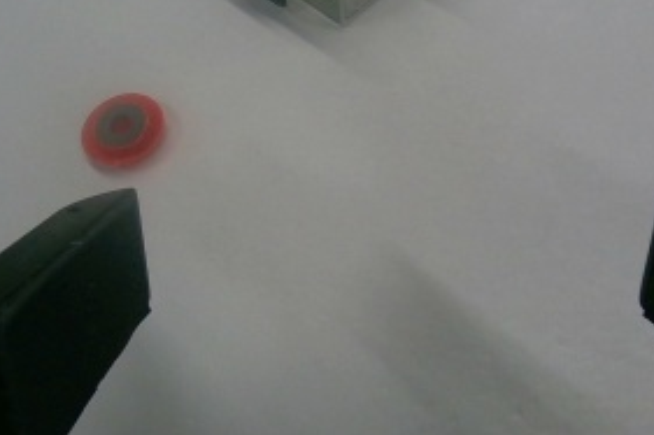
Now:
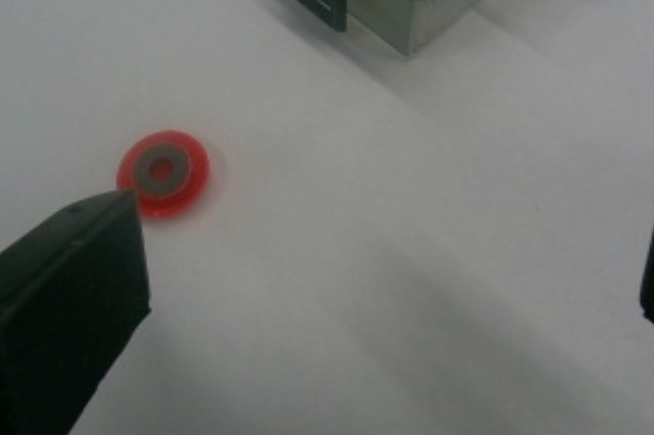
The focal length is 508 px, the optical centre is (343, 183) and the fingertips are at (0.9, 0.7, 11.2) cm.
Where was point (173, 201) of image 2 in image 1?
[131, 152]
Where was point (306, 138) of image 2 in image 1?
[251, 97]
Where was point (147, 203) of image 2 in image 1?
[108, 154]
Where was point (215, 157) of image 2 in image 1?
[170, 114]
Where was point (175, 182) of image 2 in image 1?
[133, 135]
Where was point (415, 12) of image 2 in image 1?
out of view
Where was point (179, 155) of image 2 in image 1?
[137, 112]
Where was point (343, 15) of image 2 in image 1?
out of view
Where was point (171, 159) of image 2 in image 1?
[129, 116]
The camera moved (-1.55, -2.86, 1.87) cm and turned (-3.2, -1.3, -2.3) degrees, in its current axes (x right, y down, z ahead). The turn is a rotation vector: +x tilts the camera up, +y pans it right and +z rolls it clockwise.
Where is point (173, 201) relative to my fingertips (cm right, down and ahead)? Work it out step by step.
Match in image 1: (131, 152)
Lens distortion: small
Corrected for the turn = (131, 152) rotated by (3.2, 1.3, 2.3) degrees = (145, 116)
Disparity in y = 116 - 201 = -85 px
Pixels from centre = 116 - 183 = -67 px
Depth = (focal length * move down - pixels from centre * move ahead) / disparity = (508 * (-2.86) - (-67) * 1.87) / (-85) = (-1452.88 - (-125.29)) / (-85) = -1327.59 / (-85) = 15.6 cm
Right of the camera = (x - centre x) * depth / focal length = (173 - 343) * 15.6 / 508 = -5.2 cm
Down from the camera = (y - centre y) * depth / focal length = (201 - 183) * 15.6 / 508 = 0.6 cm
Offset = (right, down, depth) - fingertips = (-5.2, 0.6, 15.6) - (0.9, 0.7, 11.2) = (-6.1, -0.1, 4.4) cm
Would closing now pinch that exact spot? no
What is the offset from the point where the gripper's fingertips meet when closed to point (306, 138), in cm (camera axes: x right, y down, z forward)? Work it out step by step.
Match in image 1: (251, 97)
Lens distortion: small
Corrected for the turn = (251, 97) rotated by (3.2, 1.3, 2.3) degrees = (266, 64)
Disparity in y = 64 - 138 = -74 px
Pixels from centre = 64 - 183 = -119 px
Depth = (focal length * move down - pixels from centre * move ahead) / disparity = (508 * (-2.86) - (-119) * 1.87) / (-74) = (-1452.88 - (-222.53)) / (-74) = -1230.35 / (-74) = 16.6 cm
Right of the camera = (x - centre x) * depth / focal length = (306 - 343) * 16.6 / 508 = -1.2 cm
Down from the camera = (y - centre y) * depth / focal length = (138 - 183) * 16.6 / 508 = -1.5 cm
Offset = (right, down, depth) - fingertips = (-1.2, -1.5, 16.6) - (0.9, 0.7, 11.2) = (-2.1, -2.2, 5.4) cm
Would closing now pinch that exact spot? no
